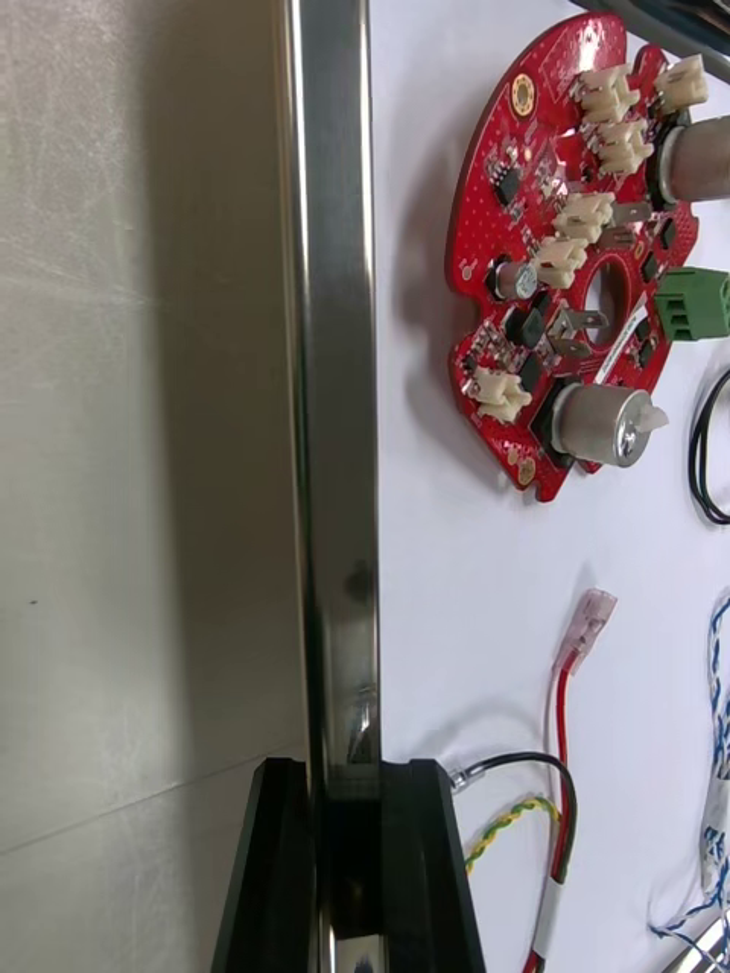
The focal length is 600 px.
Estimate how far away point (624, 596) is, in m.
0.182
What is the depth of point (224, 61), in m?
0.101
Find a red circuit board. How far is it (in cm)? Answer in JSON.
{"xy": [551, 149], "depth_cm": 11.7}
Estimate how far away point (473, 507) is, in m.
0.145
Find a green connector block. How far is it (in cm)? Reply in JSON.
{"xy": [683, 301], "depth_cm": 14.4}
